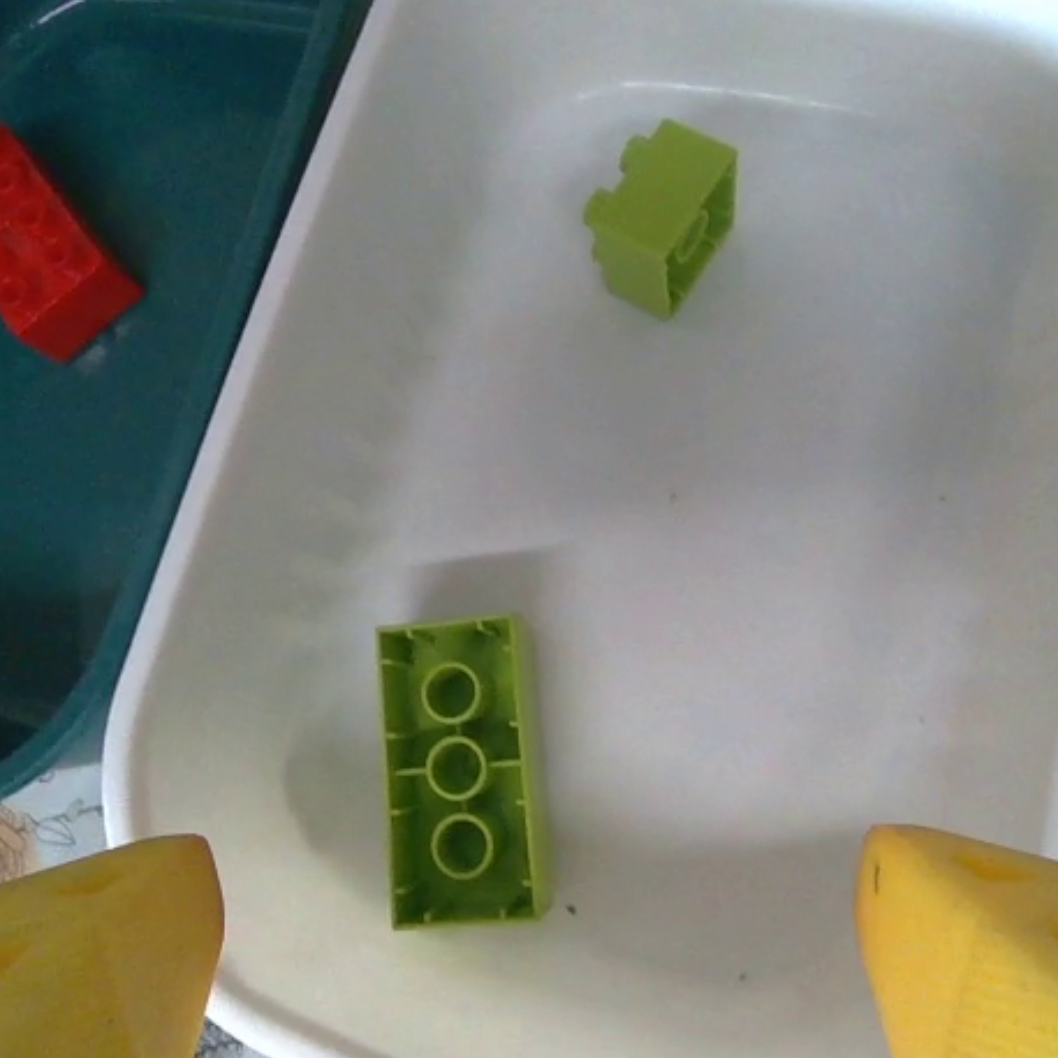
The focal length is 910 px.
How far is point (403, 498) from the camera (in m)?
0.228
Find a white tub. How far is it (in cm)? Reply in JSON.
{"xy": [827, 529], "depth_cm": 20.9}
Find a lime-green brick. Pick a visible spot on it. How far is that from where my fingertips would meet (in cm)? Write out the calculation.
Where the fingertips would meet: at (539, 878), depth ≈ 9.3 cm
Lime-green brick: at (663, 223), depth ≈ 19.9 cm
Ahead = object depth - fingertip depth = 19.9 - 9.3 = 10.6 cm
Right of the fingertips ≈ 2.9 cm
Down from the fingertips ≈ -10.4 cm
Straight-line distance = √(ahead² + right² + down²) = √(10.6² + 2.9² + (-10.4)²) = 15.1 cm
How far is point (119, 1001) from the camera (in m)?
0.073
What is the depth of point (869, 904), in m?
0.091
